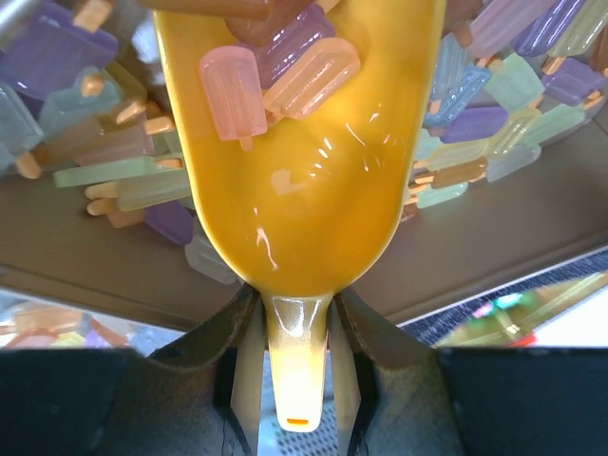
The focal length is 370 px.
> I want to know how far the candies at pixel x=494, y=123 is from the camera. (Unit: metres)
0.158 m
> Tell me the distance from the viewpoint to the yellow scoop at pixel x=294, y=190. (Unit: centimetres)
12.3 cm
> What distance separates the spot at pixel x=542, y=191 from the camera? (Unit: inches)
7.1 in
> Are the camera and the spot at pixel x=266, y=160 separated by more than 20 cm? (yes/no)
no
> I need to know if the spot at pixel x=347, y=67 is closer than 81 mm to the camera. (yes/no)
no
